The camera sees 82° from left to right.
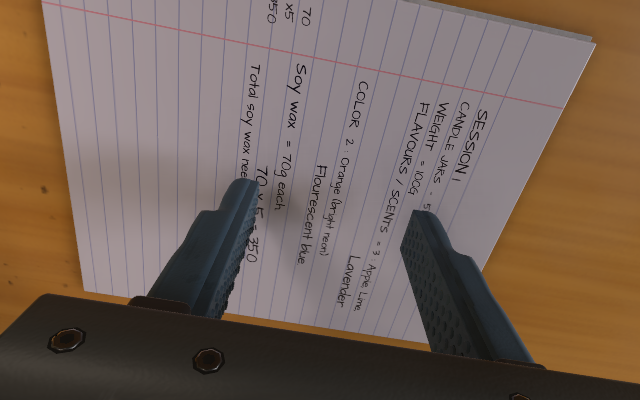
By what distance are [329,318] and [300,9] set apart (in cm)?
15.5

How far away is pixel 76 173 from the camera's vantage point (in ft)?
0.55

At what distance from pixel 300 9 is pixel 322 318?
0.506 feet

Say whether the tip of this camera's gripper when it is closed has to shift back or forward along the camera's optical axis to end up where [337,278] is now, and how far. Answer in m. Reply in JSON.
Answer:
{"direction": "forward", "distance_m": 0.042}

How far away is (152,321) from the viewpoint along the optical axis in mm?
60

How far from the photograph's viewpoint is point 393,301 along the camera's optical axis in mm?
201

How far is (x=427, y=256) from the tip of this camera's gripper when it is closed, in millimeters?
43

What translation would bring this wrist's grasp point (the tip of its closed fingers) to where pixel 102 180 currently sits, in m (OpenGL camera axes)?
(-0.105, 0.016, -0.018)

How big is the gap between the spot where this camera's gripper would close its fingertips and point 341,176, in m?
0.02

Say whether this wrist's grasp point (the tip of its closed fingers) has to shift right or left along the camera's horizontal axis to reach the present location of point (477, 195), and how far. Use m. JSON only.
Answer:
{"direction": "right", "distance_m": 0.067}

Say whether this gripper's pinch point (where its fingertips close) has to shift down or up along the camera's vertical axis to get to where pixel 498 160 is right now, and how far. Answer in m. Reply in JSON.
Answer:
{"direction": "up", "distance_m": 0.024}

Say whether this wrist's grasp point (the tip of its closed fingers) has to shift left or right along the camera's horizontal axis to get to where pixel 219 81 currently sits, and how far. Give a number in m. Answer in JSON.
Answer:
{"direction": "left", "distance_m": 0.045}

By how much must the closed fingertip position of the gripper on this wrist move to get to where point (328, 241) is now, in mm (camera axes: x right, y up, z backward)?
(-1, -14, -31)

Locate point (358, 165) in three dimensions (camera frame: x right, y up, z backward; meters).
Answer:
(0.017, 0.015, -0.164)

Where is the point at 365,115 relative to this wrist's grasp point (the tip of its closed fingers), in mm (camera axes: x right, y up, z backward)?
(14, 41, -1)

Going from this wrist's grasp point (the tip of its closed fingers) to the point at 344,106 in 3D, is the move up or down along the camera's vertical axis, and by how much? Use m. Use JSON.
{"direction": "up", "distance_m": 0.045}

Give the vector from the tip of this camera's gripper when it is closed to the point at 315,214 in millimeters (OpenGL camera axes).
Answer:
(-7, 0, -24)

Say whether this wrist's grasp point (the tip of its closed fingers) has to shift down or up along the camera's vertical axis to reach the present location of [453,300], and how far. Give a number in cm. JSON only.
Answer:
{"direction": "down", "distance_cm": 2.1}

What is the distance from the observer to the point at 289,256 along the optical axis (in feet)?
0.62

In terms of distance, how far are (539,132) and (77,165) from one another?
201mm
